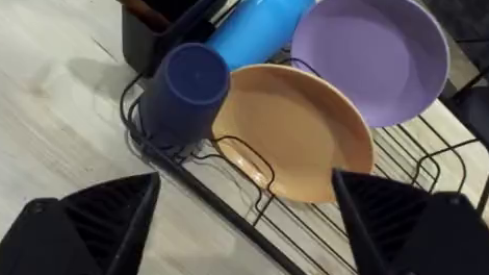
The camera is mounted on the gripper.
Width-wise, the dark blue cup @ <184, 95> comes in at 2.3 in.
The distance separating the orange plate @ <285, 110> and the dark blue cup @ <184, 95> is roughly 5.1 in.
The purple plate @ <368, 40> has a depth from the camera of 17.0 in.
